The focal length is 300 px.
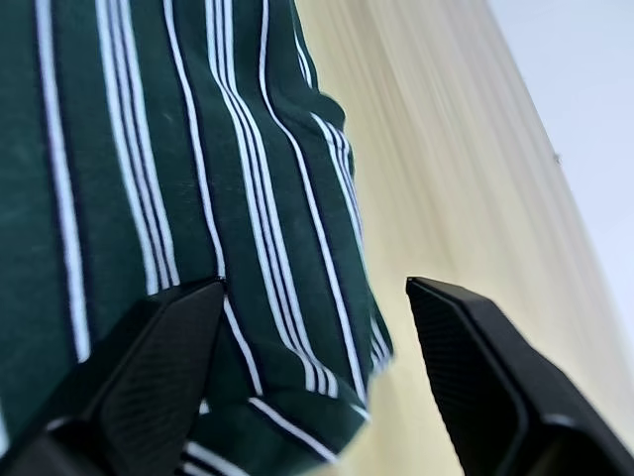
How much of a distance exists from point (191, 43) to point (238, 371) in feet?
0.399

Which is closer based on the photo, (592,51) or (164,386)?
(164,386)

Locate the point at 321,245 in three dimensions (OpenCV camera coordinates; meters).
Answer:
(0.001, -0.004, 0.124)

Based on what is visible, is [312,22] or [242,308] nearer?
[242,308]

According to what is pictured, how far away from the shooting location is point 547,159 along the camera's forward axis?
1.810 feet

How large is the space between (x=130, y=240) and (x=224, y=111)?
6.2 centimetres

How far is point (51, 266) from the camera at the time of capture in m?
0.069

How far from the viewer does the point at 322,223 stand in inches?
5.03

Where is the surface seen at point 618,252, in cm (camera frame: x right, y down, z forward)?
(52.7, -0.6, 52.1)

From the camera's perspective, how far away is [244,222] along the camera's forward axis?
10.7cm

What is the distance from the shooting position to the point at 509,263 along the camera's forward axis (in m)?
0.275

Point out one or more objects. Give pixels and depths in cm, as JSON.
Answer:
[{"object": "striped cloth", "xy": [120, 178], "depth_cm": 8.4}]

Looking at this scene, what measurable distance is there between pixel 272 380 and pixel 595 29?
781 millimetres

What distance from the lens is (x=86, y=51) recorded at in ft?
0.288

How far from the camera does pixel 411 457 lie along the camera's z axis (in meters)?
0.124

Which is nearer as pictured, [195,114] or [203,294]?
[203,294]

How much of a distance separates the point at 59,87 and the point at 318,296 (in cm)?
10.0

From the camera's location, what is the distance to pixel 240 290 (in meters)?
0.100
